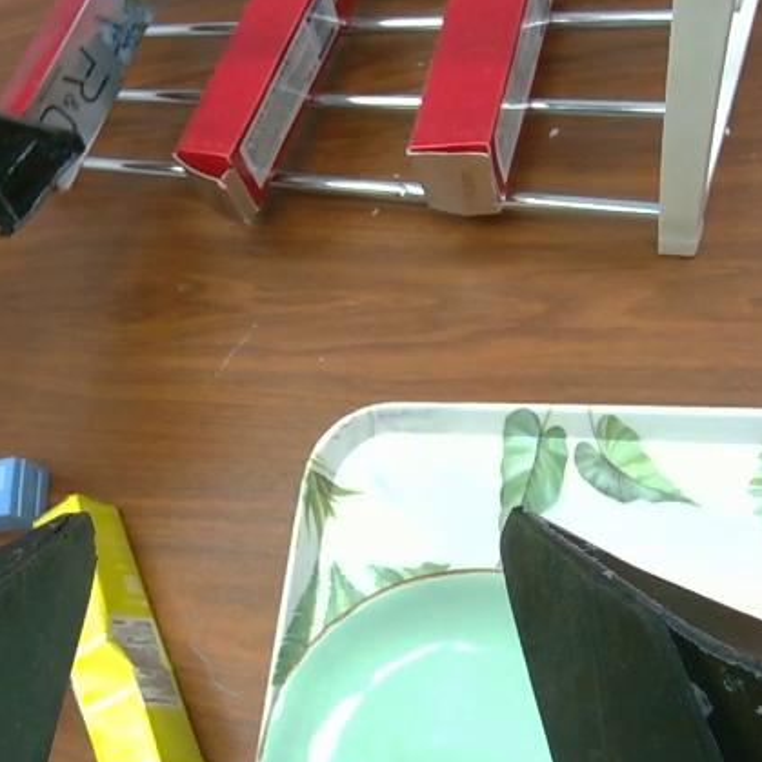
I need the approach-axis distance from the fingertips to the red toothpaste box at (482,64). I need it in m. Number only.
0.27

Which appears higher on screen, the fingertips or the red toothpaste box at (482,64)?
The red toothpaste box at (482,64).

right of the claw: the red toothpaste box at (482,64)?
Yes.

